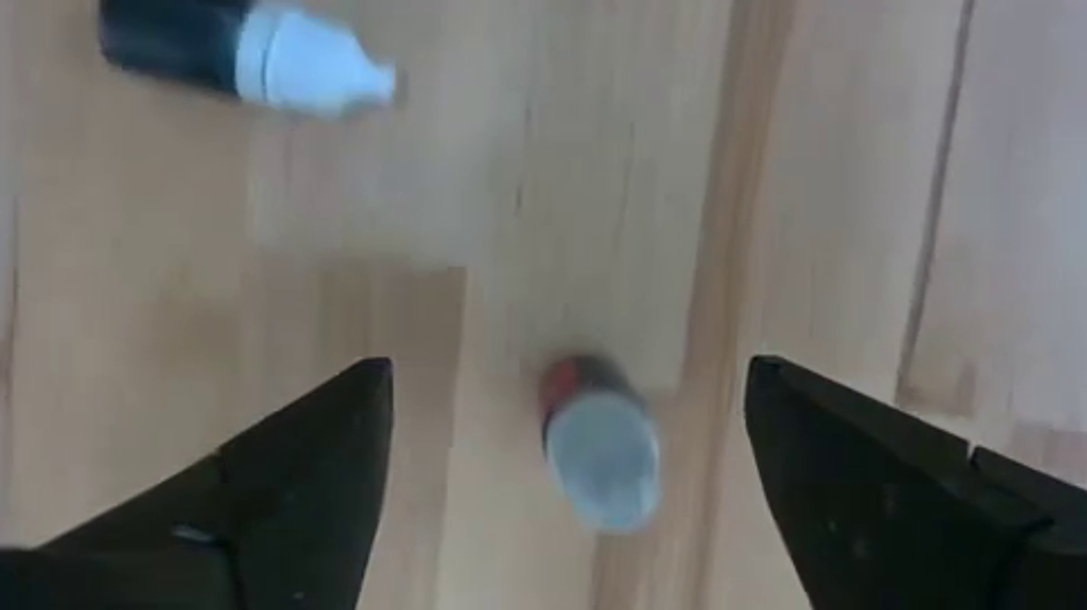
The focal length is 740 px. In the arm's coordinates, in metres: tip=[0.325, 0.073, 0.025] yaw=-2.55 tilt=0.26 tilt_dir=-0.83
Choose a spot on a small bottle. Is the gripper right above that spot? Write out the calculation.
Small bottle: at (195, 35)
Where the gripper would land: (577, 346)
Offset right in the picture ≈ -0.064 m
Offset up in the picture ≈ 0.055 m
Picture right, in the arm's axes = (cos(yaw), sin(yaw)) = (cos(-2.55), sin(-2.55)) = (-0.830, -0.558)
Picture up, in the arm's axes = (-sin(yaw), cos(yaw)) = (0.558, -0.830)
Move = offset right · picture right + offset up · picture up = -0.064 · (-0.830, -0.558) + 0.055 · (0.558, -0.830) = (0.084, -0.010) m
Goal = tip + move = (0.325, 0.073) + (0.084, -0.010) = (0.409, 0.063) m
Length of the move = √(0.084² + (-0.010)²) = 0.085 m
Lined up (within 0.02 m)? 0.085 ≥ 0.02, so no
